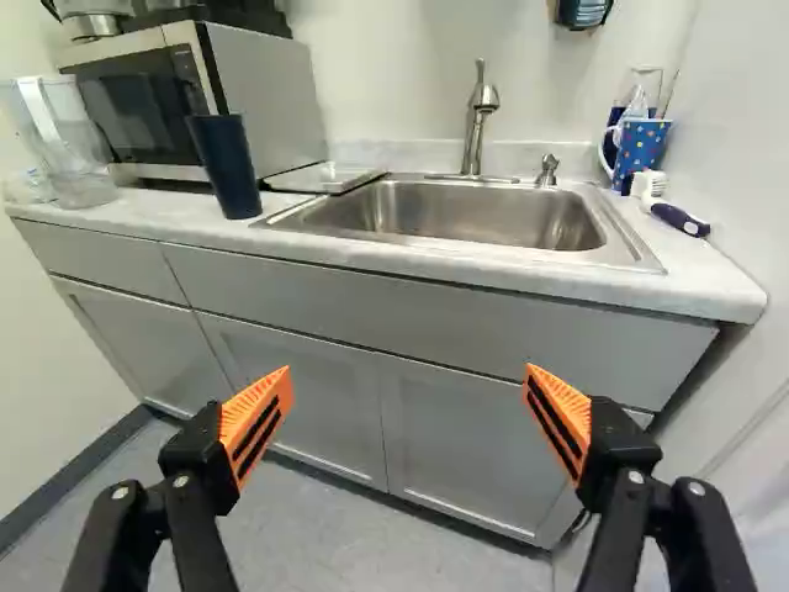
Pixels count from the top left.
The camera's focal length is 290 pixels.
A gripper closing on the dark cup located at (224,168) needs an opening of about 3.1 inches.
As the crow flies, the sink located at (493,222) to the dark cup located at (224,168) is 24.5 inches.
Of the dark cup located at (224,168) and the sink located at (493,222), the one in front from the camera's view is the dark cup.
